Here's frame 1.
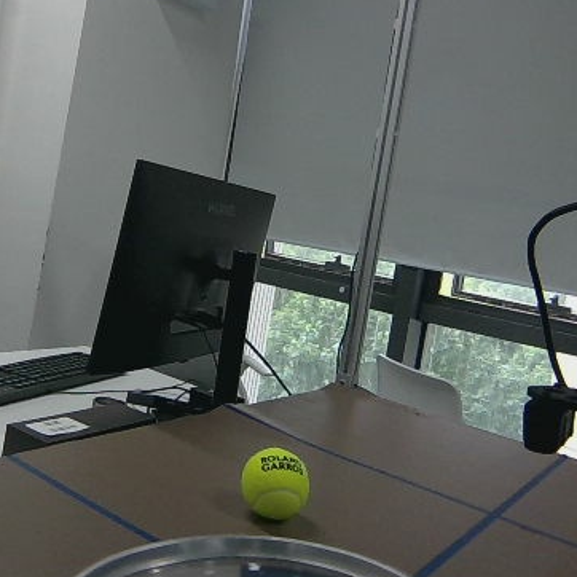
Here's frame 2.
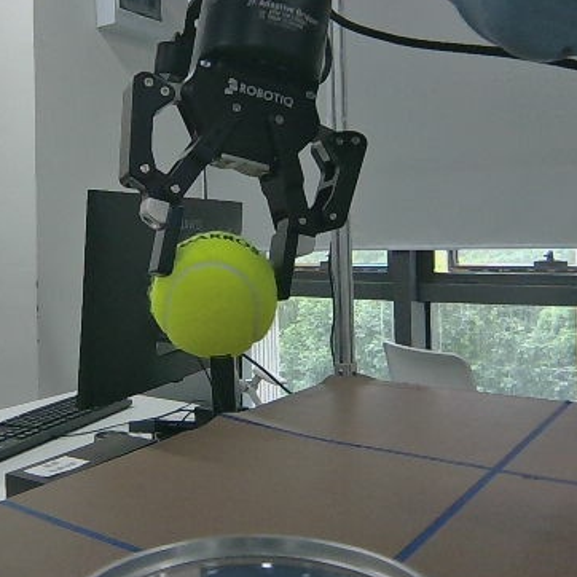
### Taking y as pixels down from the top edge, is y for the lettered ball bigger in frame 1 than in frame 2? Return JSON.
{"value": "yes"}

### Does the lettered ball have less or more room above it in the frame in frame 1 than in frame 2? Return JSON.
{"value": "more"}

